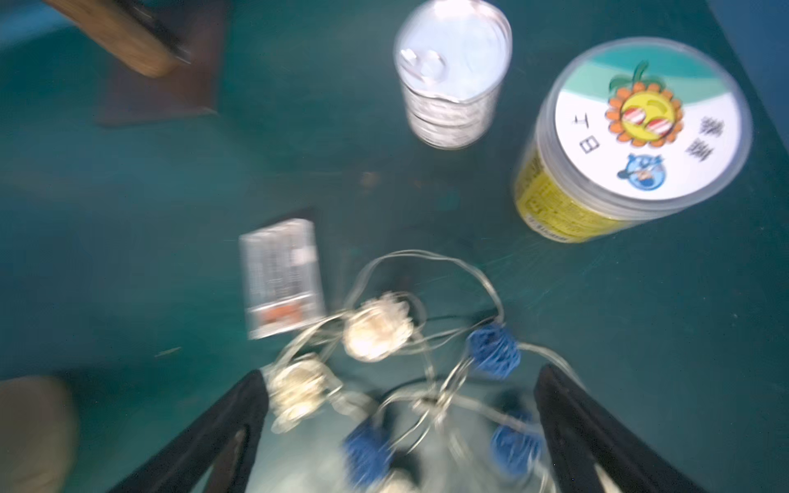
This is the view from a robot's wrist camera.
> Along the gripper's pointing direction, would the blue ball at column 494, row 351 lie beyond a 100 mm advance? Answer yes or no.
No
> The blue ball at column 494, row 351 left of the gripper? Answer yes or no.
No
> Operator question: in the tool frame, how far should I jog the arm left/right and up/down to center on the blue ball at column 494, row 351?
68 mm to the right, 65 mm down
